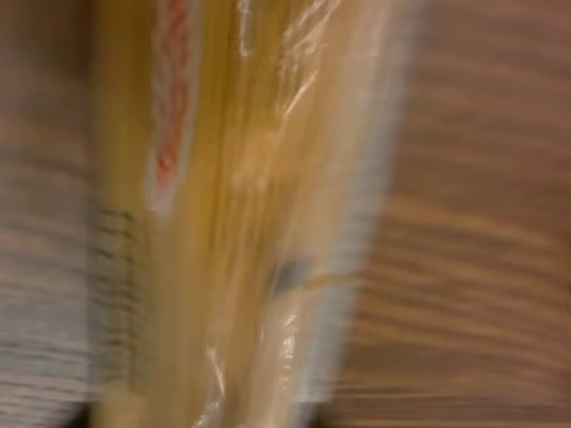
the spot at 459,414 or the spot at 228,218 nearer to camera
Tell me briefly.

The spot at 228,218, I think.

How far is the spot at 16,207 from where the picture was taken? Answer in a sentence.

That's 0.140 m.

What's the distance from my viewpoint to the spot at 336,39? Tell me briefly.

Estimated at 0.153 m.

